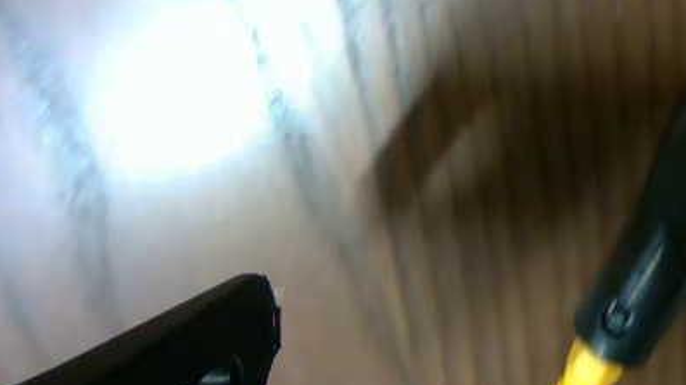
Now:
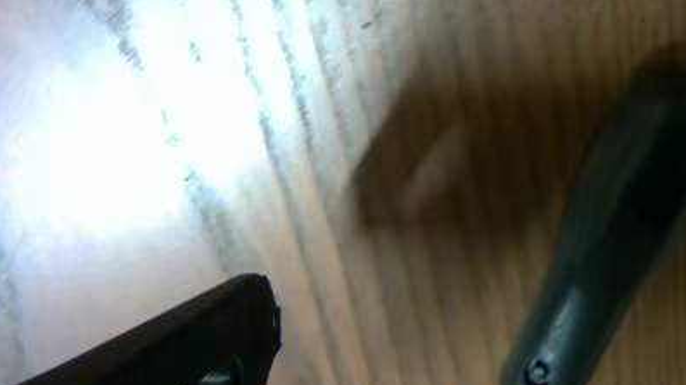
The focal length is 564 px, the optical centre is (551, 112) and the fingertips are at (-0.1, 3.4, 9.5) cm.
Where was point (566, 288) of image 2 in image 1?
[654, 231]
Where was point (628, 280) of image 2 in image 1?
out of view
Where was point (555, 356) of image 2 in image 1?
[635, 301]
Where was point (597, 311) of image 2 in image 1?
[678, 259]
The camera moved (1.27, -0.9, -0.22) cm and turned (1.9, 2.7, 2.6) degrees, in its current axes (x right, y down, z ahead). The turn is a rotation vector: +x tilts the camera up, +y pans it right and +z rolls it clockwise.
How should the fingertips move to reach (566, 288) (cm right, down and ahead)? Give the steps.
Match in image 1: (654, 231)
Lens distortion: small
Without the rotation = (654, 231) rotated by (-1.9, -2.7, -2.6) degrees = (633, 245)
Parallax in x = 633 - 566 = 67 px
Pixels from centre = 633 - 551 = 82 px
Depth = (focal length · move right - pixels from centre · move ahead) / parallax = (564 · 1.27 - 82 · (-0.22)) / 67 = (716.28 - (-18.04)) / 67 = 734.32 / 67 = 11.0 cm
Right of the camera = (x - centre x) · depth / focal length = (566 - 551) · 11.0 / 564 = 0.3 cm
Down from the camera = (y - centre y) · depth / focal length = (288 - 112) · 11.0 / 564 = 3.4 cm
From the fingertips = (right, down, depth) - fingertips = (0.3, 3.4, 11.0) - (-0.1, 3.4, 9.5) = (0.4, 0.0, 1.5) cm
Would the fingertips close on that exact spot? maybe
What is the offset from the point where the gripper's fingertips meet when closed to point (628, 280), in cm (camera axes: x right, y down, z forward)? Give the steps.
Match in image 1: out of view, so can't triangulate
Depth by eye ≈ 10.8 cm
Right of the camera = (x - centre x) · depth / focal length = (628 - 551) · 10.8 / 564 = 1.5 cm
Down from the camera = (y - centre y) · depth / focal length = (280 - 112) · 10.8 / 564 = 3.2 cm
From the fingertips = (right, down, depth) - fingertips = (1.5, 3.2, 10.8) - (-0.1, 3.4, 9.5) = (1.6, -0.2, 1.3) cm
Would the fingertips close on that exact spot? maybe
